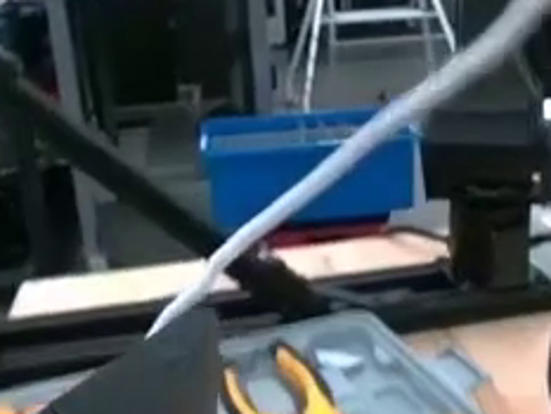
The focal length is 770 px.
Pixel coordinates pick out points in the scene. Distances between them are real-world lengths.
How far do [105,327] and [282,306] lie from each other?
0.404 ft

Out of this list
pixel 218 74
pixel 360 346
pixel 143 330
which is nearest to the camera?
pixel 360 346

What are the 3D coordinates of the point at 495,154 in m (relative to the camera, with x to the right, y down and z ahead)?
(0.140, -0.033, 0.480)

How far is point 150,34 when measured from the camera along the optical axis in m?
3.20

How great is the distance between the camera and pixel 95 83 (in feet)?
9.60

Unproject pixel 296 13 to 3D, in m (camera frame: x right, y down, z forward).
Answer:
(0.134, -1.155, 4.575)

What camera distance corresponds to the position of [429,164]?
499 millimetres

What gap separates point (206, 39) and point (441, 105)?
106.90 inches

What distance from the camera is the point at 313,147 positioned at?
188.4 cm

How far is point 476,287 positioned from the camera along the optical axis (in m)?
0.53

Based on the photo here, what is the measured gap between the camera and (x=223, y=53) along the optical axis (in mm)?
3091

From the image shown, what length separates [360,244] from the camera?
0.66 metres

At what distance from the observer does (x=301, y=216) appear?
1.95 meters

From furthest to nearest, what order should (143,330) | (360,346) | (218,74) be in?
(218,74) > (143,330) > (360,346)

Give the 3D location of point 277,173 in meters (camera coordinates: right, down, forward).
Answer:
(0.009, -0.082, 1.908)

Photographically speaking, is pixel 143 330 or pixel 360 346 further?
pixel 143 330

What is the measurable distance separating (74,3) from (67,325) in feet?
6.14

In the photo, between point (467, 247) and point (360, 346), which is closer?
point (360, 346)

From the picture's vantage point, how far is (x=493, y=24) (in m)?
0.47

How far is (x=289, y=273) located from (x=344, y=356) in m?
0.07

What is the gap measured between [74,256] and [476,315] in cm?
206.4
